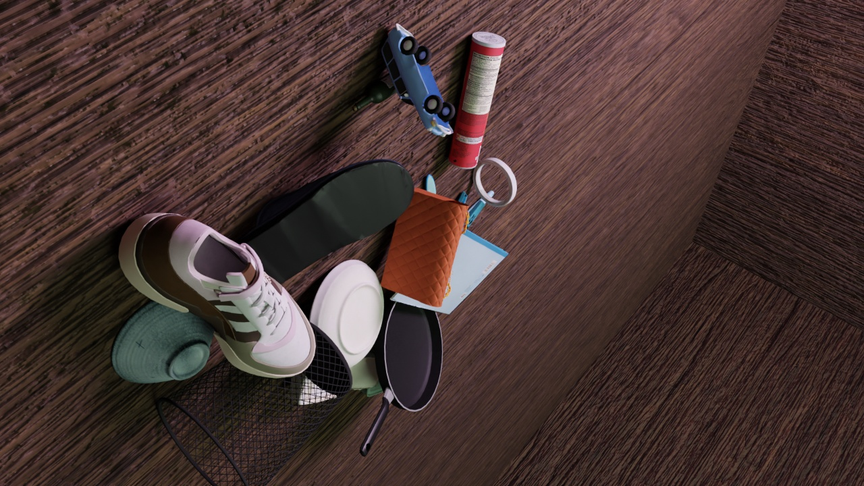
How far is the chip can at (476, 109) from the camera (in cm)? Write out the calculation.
Opposite edges: (489, 32), (463, 168)
Actual size across the view: about 22.2 cm
Size in pixels = sqrt((489 - 463)^2 + (168 - 32)^2) = 138 px
Focal length: about 620 px
Depth = focal length * actual size / size in pixels = 620 * 22.2 / 138 = 99.7 cm
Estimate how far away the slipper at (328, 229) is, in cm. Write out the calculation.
Opposite edges: (256, 252), (407, 172)
Actual size across the view: about 22.6 cm
Size in pixels = sqrt((407 - 256)^2 + (252 - 172)^2) = 171 px
Depth = focal length * actual size / size in pixels = 620 * 22.6 / 171 = 81.9 cm
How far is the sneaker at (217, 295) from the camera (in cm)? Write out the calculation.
Opposite edges: (132, 221), (312, 361)
Actual size across the view: about 26.3 cm
Size in pixels = sqrt((312 - 132)^2 + (361 - 221)^2) = 228 px
Depth = focal length * actual size / size in pixels = 620 * 26.3 / 228 = 71.5 cm
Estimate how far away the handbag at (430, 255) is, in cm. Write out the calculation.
Opposite edges: (440, 195), (408, 297)
Actual size across the view: about 17.6 cm
Size in pixels = sqrt((440 - 408)^2 + (297 - 195)^2) = 107 px
Depth = focal length * actual size / size in pixels = 620 * 17.6 / 107 = 102.0 cm
